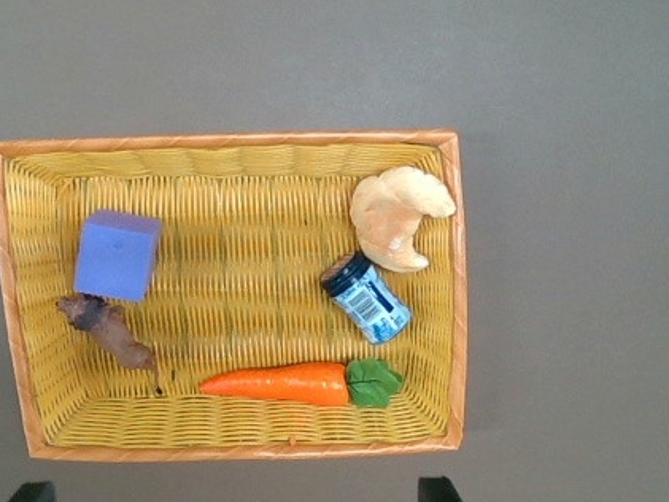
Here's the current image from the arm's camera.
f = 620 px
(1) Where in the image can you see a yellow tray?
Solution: (229, 143)
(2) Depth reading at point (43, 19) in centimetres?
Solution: 53 cm
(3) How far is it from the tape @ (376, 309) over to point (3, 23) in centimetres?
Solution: Not found
